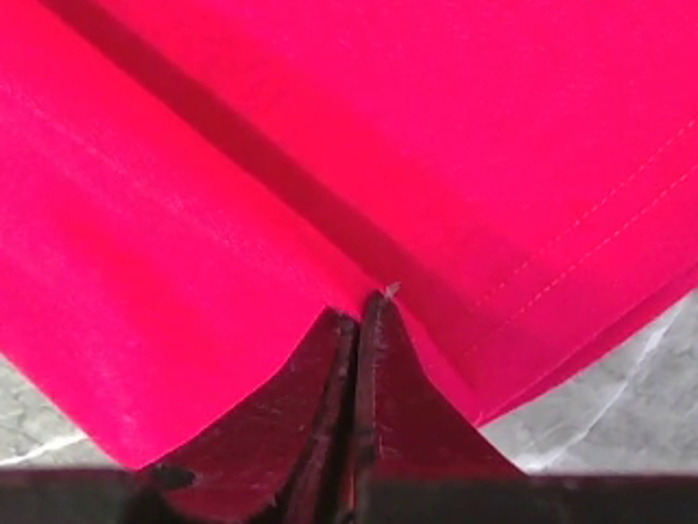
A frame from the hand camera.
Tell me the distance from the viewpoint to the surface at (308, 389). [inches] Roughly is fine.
4 inches

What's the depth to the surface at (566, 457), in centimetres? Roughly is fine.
19 centimetres

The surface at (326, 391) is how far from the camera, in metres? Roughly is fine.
0.10 metres

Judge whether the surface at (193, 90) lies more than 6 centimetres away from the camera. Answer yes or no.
Yes

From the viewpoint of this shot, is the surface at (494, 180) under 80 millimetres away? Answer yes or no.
No

